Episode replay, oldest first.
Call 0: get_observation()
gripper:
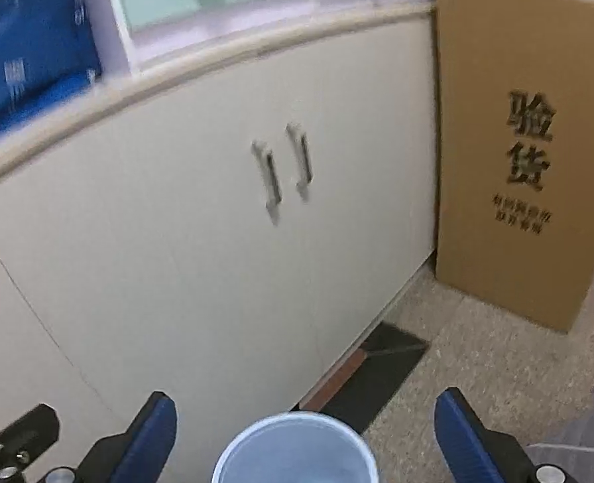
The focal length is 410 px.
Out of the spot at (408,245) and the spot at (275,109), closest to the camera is the spot at (275,109).
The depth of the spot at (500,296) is 101.9 cm.
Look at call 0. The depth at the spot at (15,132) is 37.4 cm.
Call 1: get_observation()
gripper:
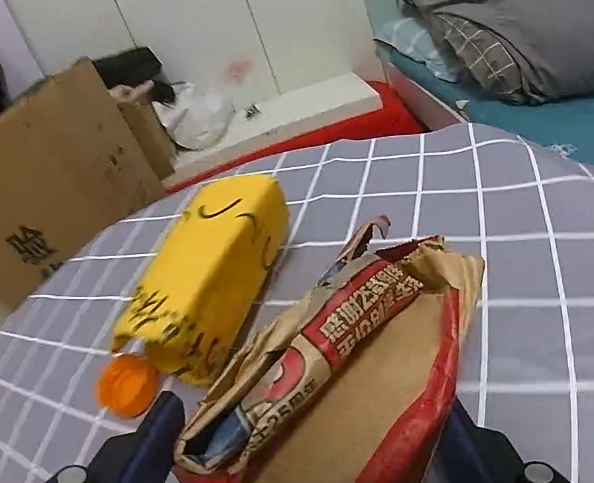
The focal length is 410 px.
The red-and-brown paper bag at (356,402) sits 9.7 cm from the camera.
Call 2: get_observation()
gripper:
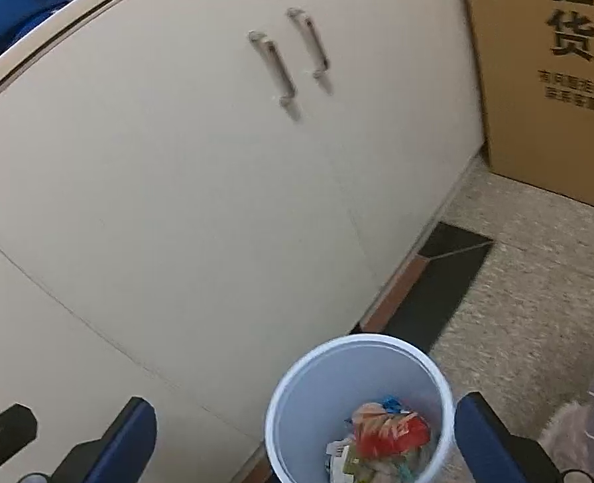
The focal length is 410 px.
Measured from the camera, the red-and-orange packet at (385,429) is 58.8 cm away.
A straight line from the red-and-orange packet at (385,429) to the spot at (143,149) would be 52.8 cm long.
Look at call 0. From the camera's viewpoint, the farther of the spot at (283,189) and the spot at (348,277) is the spot at (348,277).
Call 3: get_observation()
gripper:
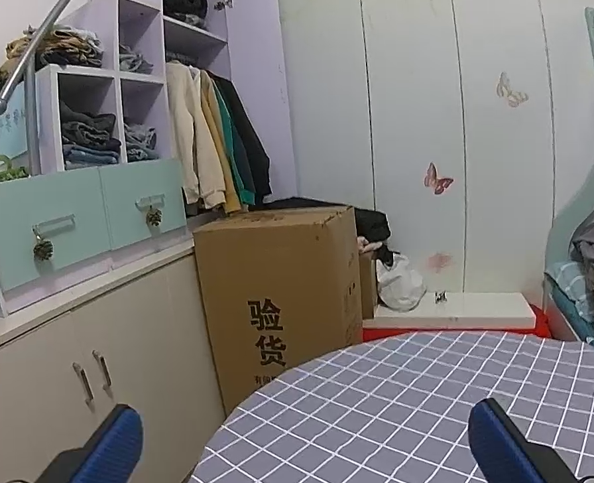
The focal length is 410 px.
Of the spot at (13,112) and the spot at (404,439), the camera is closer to the spot at (404,439).
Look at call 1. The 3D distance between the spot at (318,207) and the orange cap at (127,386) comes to 14.1 cm.
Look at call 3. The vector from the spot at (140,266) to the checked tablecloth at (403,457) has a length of 93.8 cm.
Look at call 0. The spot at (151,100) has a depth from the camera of 41.2 cm.
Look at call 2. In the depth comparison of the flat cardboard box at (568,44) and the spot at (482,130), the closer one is the flat cardboard box at (568,44).
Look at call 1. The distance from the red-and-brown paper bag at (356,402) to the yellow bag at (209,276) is 7.7 cm.
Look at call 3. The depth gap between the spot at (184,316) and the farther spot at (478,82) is 28.2 cm.
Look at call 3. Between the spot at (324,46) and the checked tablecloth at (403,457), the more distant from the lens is the spot at (324,46).
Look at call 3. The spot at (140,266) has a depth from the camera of 110.1 cm.
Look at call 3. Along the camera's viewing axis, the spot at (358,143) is 173.7 cm out.
